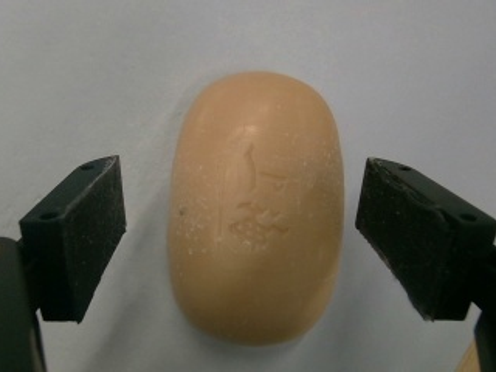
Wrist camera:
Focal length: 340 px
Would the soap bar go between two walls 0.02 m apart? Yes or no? No.
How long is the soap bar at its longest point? 0.090 m.
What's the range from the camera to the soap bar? 0.102 m.
